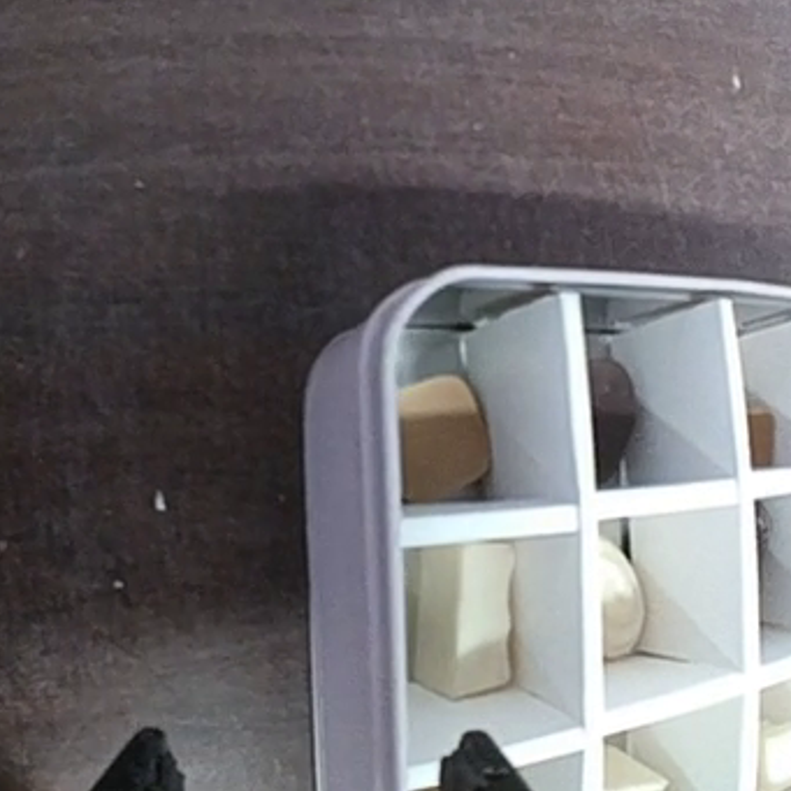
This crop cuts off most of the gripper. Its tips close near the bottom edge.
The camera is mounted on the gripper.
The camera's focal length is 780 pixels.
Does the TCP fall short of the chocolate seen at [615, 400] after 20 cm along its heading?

No.

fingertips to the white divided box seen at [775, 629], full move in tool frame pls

Right by 13.2 cm, down by 5.8 cm, forward by 7.5 cm.

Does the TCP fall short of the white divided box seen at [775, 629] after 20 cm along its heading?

No.

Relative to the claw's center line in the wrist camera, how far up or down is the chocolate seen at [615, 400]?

Up by 0.3 cm.

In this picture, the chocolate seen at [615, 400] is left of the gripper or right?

Right.

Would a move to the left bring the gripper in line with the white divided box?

No.

